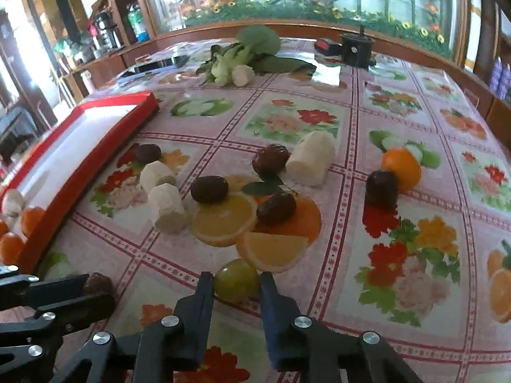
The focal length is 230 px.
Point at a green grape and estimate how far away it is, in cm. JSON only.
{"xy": [237, 276], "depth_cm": 11.3}
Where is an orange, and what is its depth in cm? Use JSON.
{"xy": [401, 168], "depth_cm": 12.9}
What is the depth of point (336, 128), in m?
0.20
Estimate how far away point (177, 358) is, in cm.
6.3
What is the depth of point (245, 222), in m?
0.15
